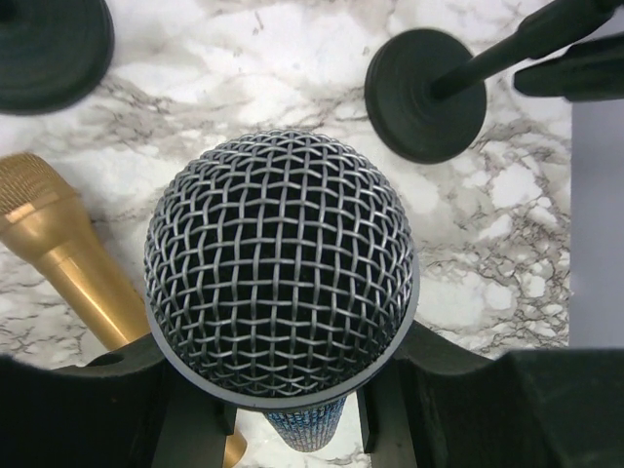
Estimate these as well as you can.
Q1. What margin of depth does pixel (497, 349) have over pixel (481, 75) (inches)? Answer in JSON.
A1. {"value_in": 3.7}

Q2. Check if pixel (550, 326) is closer to camera than pixel (146, 15). Answer in JSON.
A2. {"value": false}

Q3. Is the separation between pixel (374, 34) and the camera under 5 in? Answer in JSON.
A3. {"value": false}

Q4. Can you tell how far pixel (69, 23) is from the camera (inches)? Answer in JSON.
A4. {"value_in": 9.1}

Q5. distance from camera to pixel (410, 107) (inches)? Answer in JSON.
A5. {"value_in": 12.0}

Q6. Quick check: how far is pixel (146, 15) from pixel (410, 107) (inches)? Answer in JSON.
A6. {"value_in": 8.0}

